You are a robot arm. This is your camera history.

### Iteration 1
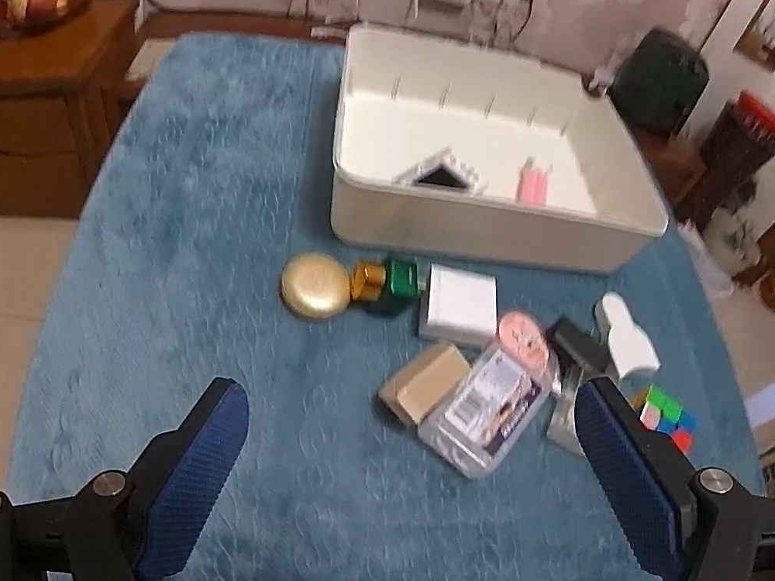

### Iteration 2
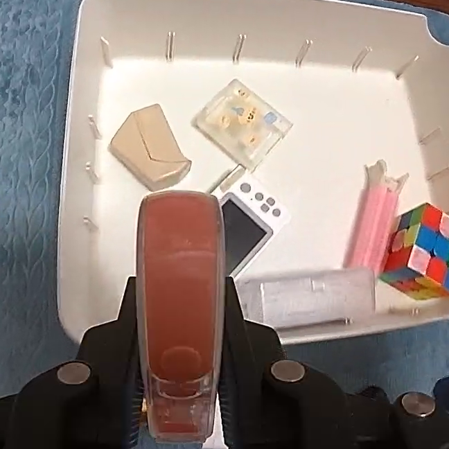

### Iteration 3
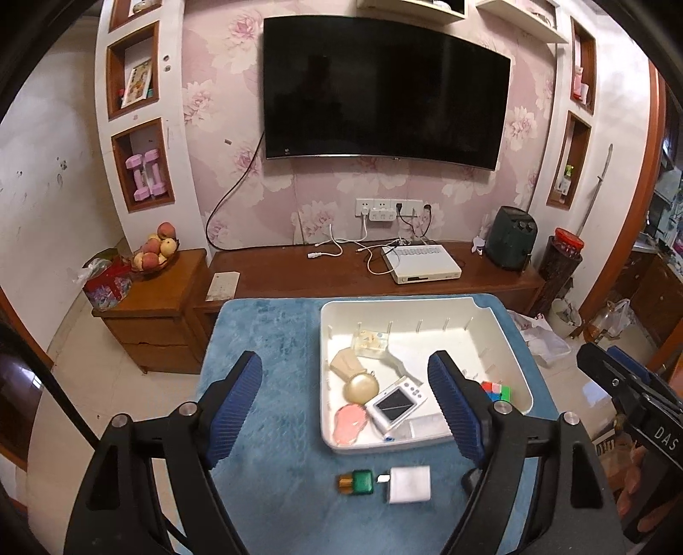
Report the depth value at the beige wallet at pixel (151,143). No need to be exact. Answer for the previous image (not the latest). about 303 mm
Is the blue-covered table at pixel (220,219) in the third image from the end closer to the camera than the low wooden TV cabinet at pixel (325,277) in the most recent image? yes
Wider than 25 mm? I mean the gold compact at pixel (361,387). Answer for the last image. yes
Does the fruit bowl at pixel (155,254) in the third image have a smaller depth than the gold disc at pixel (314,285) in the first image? no
